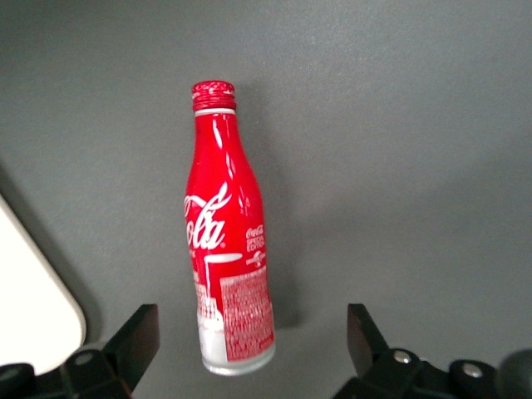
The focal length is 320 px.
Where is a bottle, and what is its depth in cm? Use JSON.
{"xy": [225, 240], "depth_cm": 19.3}
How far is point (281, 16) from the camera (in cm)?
22.8
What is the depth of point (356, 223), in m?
0.239
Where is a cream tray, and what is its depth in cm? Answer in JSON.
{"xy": [34, 307], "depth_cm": 25.4}
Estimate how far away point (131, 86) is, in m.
0.238
